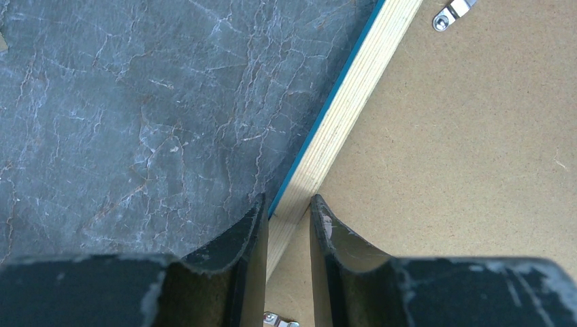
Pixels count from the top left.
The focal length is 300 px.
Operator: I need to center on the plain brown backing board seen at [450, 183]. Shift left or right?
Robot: right
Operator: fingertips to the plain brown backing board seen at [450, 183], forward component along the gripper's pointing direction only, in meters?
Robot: 0.007 meters
